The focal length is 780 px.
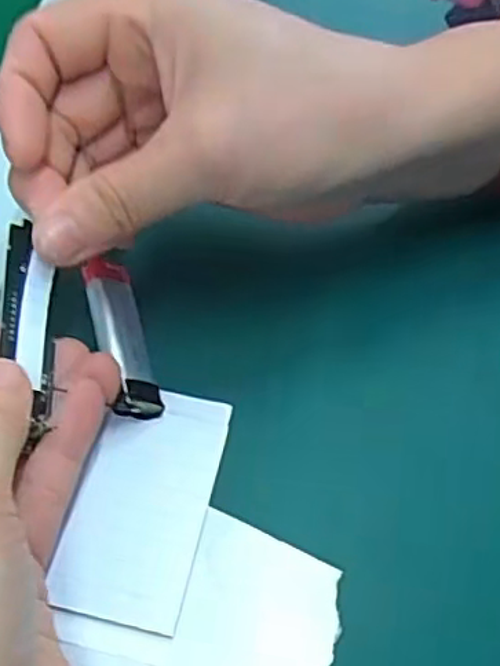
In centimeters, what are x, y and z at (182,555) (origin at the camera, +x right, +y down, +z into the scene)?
(-1.8, 6.1, 21.0)

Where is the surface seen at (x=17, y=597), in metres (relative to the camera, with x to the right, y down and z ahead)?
(-0.046, 0.053, 0.148)

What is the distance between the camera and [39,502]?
0.645 ft

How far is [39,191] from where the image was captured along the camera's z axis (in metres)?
0.22

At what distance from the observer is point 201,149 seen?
8.03 inches

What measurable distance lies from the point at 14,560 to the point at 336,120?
0.447 feet

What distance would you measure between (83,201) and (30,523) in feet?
0.28

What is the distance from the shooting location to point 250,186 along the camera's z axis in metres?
0.21

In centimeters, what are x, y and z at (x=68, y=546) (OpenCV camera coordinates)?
(-5.0, 5.9, 20.7)

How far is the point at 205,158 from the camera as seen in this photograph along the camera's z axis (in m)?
0.20

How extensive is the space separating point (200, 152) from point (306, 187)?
0.03 m

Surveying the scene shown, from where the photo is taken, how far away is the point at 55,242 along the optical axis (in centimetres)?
21.2

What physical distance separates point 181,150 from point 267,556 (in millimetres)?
110

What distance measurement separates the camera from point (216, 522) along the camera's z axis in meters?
0.22

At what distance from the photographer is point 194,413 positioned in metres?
0.24

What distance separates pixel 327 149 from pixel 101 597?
132 millimetres

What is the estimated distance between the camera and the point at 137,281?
25.5 cm

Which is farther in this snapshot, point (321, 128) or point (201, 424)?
point (201, 424)

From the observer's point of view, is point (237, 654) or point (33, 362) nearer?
point (237, 654)

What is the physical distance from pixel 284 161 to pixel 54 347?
82mm

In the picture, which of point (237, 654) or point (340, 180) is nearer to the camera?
point (237, 654)
